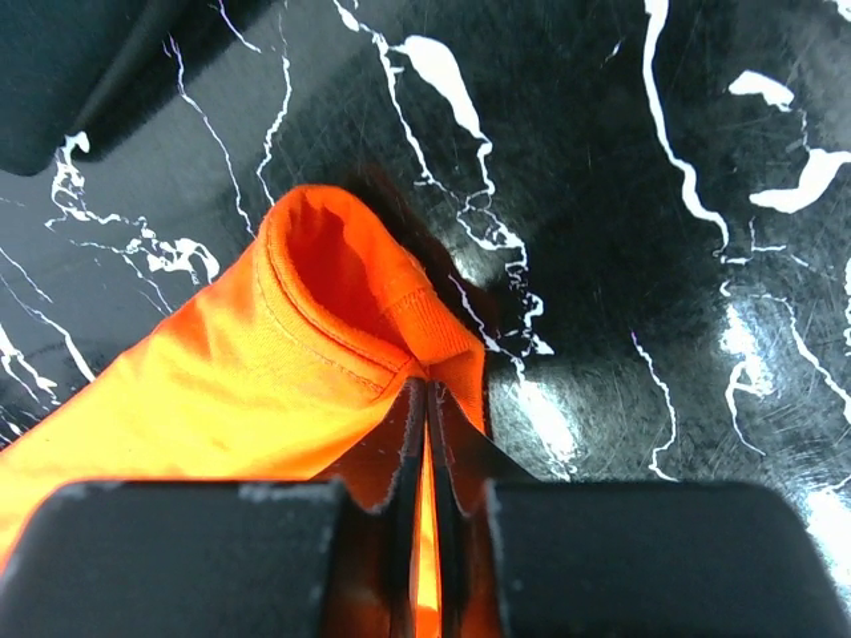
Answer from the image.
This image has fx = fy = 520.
The TCP must translate sideways to align with the orange cloth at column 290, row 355, by 4 centimetres to the left.
